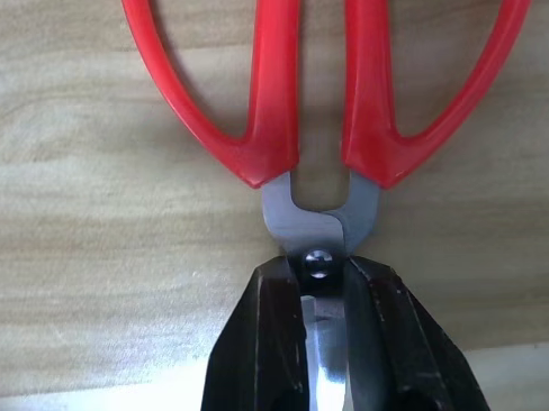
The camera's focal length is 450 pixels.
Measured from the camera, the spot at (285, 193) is ten centimetres away.
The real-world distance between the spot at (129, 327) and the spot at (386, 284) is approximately seven centimetres.
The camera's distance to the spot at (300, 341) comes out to seven centimetres.
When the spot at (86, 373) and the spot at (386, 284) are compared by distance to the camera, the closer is the spot at (386, 284).
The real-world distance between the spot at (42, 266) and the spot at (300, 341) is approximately eight centimetres.
